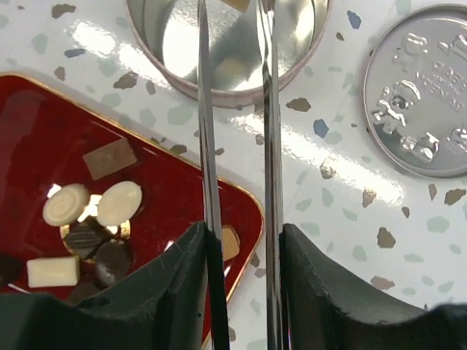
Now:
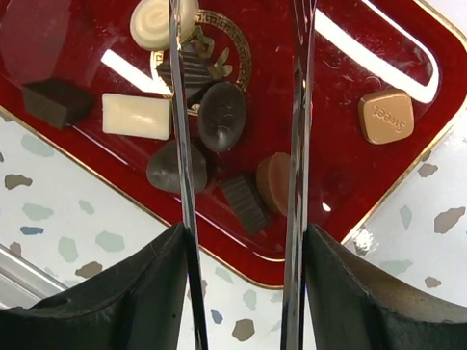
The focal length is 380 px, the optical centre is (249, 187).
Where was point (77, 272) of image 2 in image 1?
out of view
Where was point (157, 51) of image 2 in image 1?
[64, 225]
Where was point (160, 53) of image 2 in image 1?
[67, 226]
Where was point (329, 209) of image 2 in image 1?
hidden
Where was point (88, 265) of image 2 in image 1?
out of view
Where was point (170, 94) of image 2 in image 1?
[75, 253]
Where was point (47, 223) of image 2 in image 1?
out of view
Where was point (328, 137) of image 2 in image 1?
hidden
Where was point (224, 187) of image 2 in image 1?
hidden
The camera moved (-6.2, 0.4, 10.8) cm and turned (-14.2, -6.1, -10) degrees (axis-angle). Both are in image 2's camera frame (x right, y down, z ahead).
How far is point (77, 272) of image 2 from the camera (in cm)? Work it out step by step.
Same point in image 1: out of view, so can't triangulate
Depth by eye ≈ 25.4 cm
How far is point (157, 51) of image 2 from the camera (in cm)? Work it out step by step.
Same point in image 1: (64, 225)
Lens distortion: small
Corrected for the turn = (64, 225) rotated by (14.2, 6.1, 10) degrees = (114, 103)
Shift in y = 103 − 51 = 52 px
Pixels from centre = 103 − 187 = -84 px
Depth = (focal length × move down − pixels from centre × move ahead) / shift = (380 × 0.4 − (-84) × 10.8) / 52 = (152 − (-907.2)) / 52 = 1059.2 / 52 = 20.4 cm
